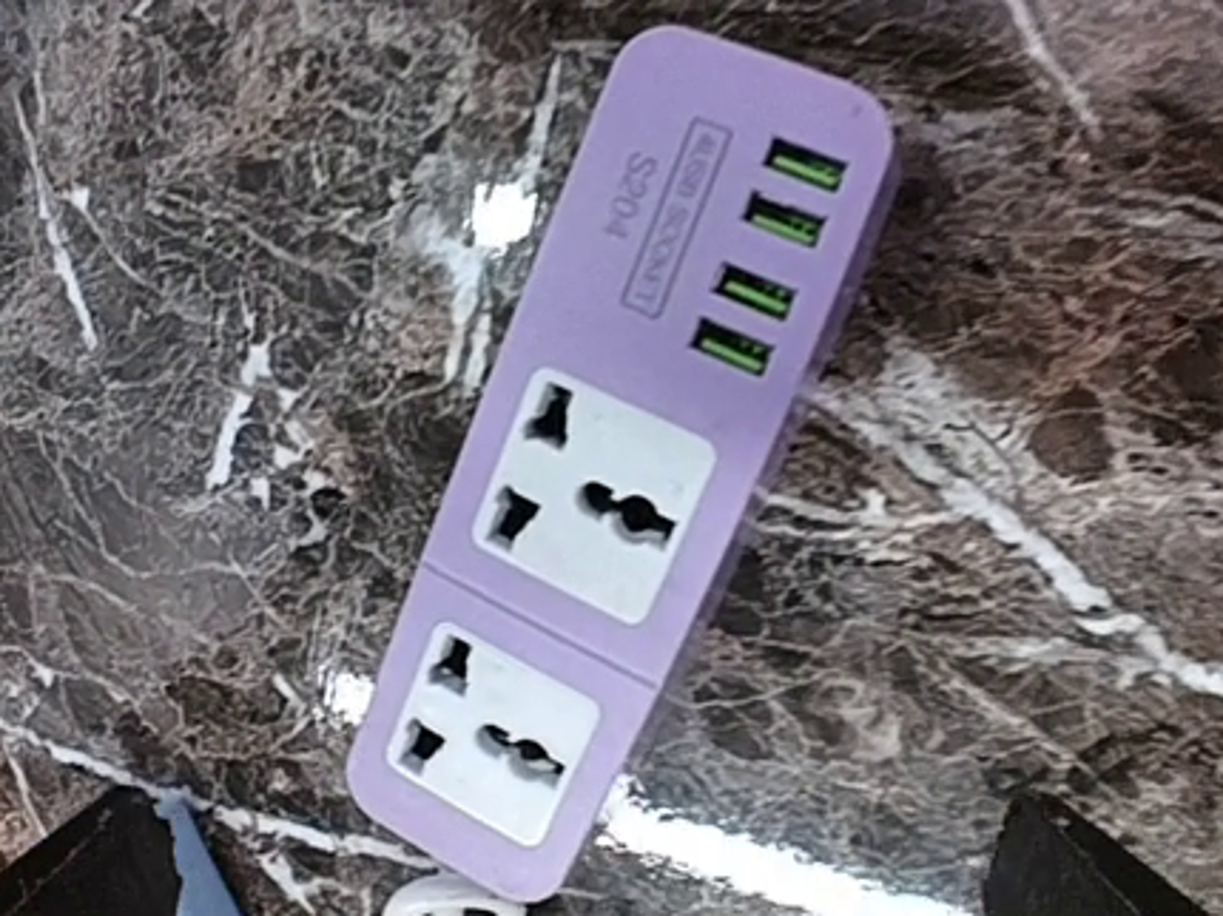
I need the width of the purple power strip. I need it in millimetres.
About 49 millimetres.
